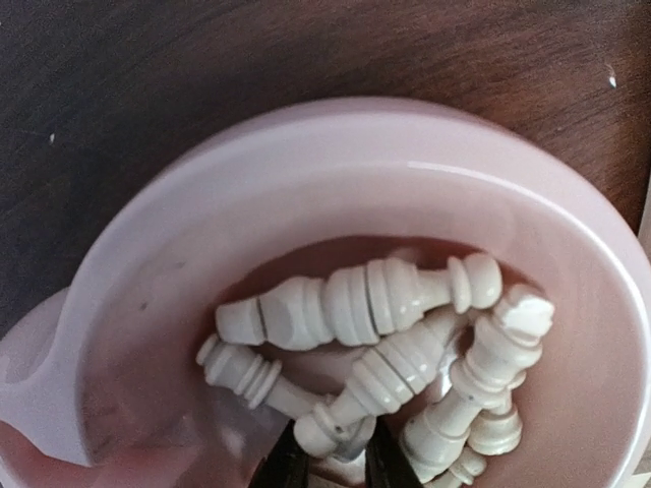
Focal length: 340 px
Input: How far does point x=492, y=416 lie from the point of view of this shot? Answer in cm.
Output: 7.8
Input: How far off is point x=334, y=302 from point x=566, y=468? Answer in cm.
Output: 7.9
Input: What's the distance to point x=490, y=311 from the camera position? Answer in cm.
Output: 6.9
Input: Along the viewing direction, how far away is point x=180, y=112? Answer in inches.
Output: 3.5
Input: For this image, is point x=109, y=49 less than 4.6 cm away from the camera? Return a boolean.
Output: false
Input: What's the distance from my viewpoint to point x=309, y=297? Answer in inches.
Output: 2.8
